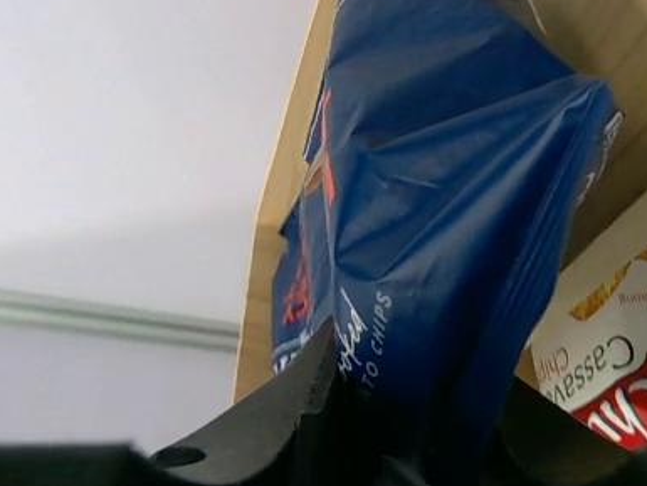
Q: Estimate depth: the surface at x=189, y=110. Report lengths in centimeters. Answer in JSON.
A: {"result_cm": 56.6}
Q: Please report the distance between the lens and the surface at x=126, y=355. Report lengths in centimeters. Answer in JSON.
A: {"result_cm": 86.5}
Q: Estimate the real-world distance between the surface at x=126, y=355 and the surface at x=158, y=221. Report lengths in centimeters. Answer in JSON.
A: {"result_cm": 24.0}
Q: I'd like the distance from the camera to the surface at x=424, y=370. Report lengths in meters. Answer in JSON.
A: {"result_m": 0.090}
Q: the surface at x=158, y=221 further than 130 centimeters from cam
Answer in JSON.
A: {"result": false}
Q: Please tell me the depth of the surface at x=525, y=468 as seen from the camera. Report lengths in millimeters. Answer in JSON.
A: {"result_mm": 67}
